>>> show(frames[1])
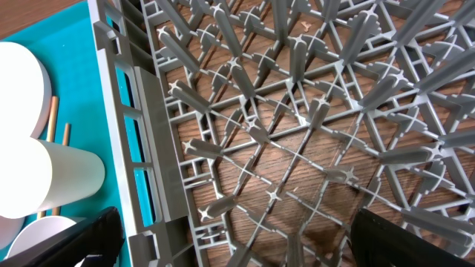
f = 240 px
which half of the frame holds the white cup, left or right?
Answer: left
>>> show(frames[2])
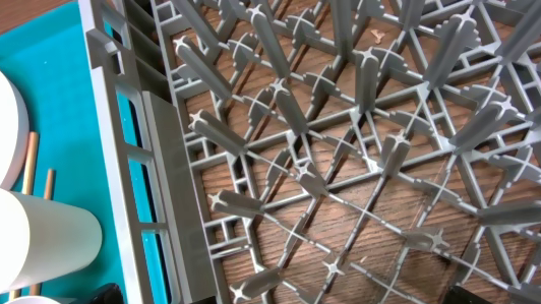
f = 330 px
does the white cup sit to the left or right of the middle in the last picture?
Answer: left
